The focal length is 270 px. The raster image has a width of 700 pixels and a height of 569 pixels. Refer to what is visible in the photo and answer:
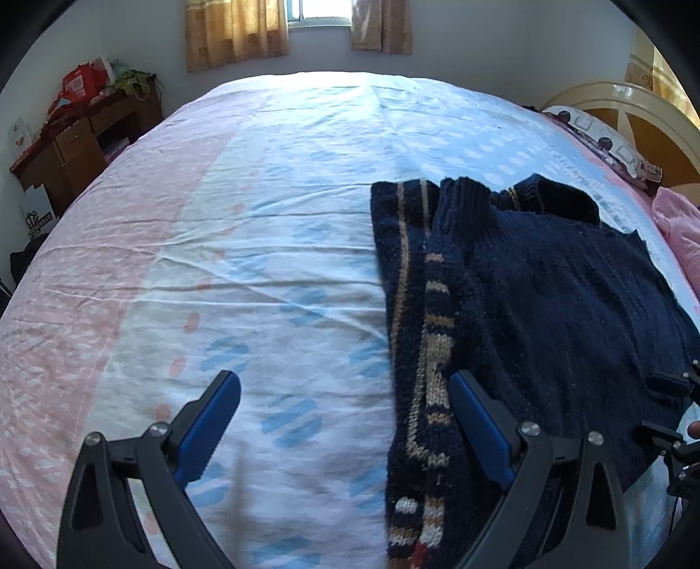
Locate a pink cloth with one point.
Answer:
(677,228)

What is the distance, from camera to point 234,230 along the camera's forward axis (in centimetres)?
20.6

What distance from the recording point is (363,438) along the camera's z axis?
11.6 centimetres

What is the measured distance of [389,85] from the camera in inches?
23.39

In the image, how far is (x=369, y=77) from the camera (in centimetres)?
71.1

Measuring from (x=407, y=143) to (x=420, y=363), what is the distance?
31.7 centimetres

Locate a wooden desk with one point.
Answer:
[78,140]

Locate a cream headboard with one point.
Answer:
(634, 114)

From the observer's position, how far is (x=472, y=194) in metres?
0.17

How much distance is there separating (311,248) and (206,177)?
0.592 feet

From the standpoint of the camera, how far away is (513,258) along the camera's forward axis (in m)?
0.15

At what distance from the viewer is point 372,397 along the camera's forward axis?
0.13 m

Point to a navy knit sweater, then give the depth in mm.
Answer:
(546, 285), 148 mm

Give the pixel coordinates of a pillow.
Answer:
(613, 145)

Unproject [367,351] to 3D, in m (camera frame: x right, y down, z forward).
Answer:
(0.014, 0.029, 0.146)

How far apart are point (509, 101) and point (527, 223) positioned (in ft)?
4.04

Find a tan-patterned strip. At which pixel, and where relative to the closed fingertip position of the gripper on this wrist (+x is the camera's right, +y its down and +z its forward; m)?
(432, 350), offset (0.043, -0.010, -0.010)

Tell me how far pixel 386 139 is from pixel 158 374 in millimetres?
363

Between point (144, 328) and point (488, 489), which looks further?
point (144, 328)

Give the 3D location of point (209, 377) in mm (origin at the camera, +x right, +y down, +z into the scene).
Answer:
(-73, 44, 130)

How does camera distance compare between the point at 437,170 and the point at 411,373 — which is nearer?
the point at 411,373

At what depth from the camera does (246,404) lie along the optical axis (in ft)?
0.40

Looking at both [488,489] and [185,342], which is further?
[185,342]
